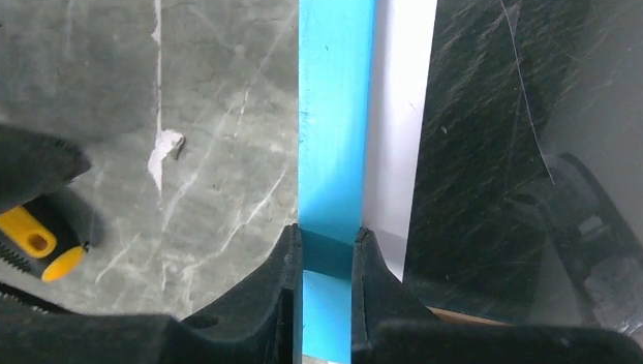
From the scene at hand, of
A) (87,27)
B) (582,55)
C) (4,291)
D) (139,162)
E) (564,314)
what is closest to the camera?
(582,55)

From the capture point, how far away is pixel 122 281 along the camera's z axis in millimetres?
238

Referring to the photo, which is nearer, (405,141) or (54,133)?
(405,141)

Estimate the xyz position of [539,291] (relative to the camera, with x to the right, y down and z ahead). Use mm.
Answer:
(77, 38, 152)

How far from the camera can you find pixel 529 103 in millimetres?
128

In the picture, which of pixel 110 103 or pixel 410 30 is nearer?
pixel 410 30

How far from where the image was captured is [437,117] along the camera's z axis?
0.135 m

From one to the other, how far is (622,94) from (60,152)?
18.6 centimetres

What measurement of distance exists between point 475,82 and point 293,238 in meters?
0.070

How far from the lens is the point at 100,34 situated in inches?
6.92

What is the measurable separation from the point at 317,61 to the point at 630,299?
0.129 m

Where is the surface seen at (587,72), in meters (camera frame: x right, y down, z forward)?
(0.076, -0.031, 0.122)

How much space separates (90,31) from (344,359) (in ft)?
0.513

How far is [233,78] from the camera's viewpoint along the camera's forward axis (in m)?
0.165

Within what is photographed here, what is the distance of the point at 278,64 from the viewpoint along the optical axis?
0.156 m

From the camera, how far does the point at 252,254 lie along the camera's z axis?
0.199 m

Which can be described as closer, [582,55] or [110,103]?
[582,55]

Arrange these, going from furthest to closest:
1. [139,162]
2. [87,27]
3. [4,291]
[4,291] > [139,162] > [87,27]

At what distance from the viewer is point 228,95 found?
0.168 metres

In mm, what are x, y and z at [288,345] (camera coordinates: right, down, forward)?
(-6, 31, 85)

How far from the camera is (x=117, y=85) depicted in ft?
0.603

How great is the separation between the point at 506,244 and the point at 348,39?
3.39 inches

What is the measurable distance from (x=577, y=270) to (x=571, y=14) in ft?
0.270
